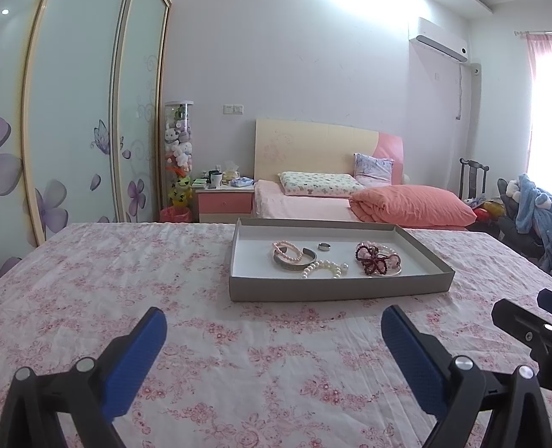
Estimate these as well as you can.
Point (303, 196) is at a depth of 195.2 centimetres.
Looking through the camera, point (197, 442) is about 13.1 centimetres away.
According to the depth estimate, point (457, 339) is 23.5 centimetres from the camera.
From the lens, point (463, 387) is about 4.4 centimetres away.
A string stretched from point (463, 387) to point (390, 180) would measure 256.9 centimetres.
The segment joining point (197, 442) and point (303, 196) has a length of 187.5 centimetres.
